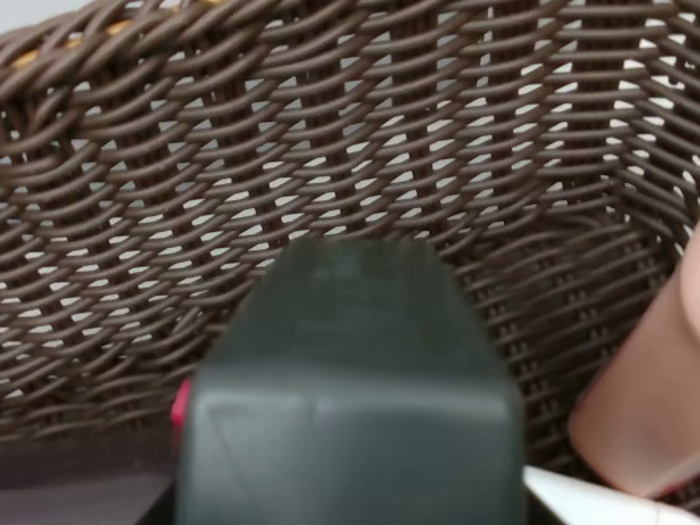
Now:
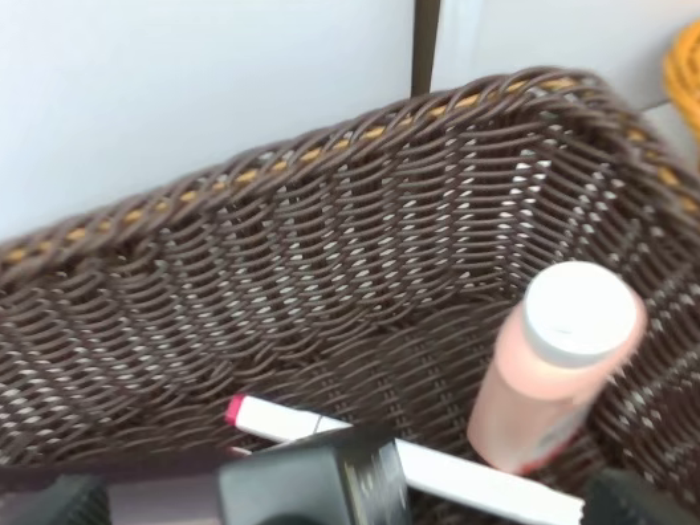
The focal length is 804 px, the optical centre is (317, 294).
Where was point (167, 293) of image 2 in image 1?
[96, 196]
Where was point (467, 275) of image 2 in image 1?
[558, 186]
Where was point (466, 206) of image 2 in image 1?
[567, 68]
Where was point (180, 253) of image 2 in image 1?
[111, 128]
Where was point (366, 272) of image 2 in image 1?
[408, 175]
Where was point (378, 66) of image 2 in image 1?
out of view
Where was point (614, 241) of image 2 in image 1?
out of view
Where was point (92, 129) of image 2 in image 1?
out of view
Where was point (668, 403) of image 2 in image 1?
out of view
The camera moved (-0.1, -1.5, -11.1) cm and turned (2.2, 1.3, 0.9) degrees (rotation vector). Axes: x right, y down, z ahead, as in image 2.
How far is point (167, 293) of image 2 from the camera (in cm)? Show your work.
Same point in image 1: (96, 196)
Lens distortion: small
Without the rotation = (96, 196) rotated by (-2.2, -1.3, -0.9) degrees = (76, 230)
Shift in x = 76 - 167 = -91 px
Pixels from centre = 76 - 317 = -241 px
Depth = (focal length * move right - pixels from centre * move ahead) / shift = (804 * (-0.1) - (-241) * (-11.1)) / (-91) = (-80.4 - 2675.1) / (-91) = -2755.5 / (-91) = 30.3 cm
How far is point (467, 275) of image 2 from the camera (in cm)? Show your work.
Same point in image 1: (558, 186)
Lens distortion: small
Without the rotation = (558, 186) rotated by (-2.2, -1.3, -0.9) degrees = (536, 214)
Shift in x = 536 - 467 = 69 px
Pixels from centre = 536 - 317 = 219 px
Depth = (focal length * move right - pixels from centre * move ahead) / shift = (804 * (-0.1) - 219 * (-11.1)) / 69 = (-80.4 - (-2430.9)) / 69 = 2350.5 / 69 = 34.1 cm
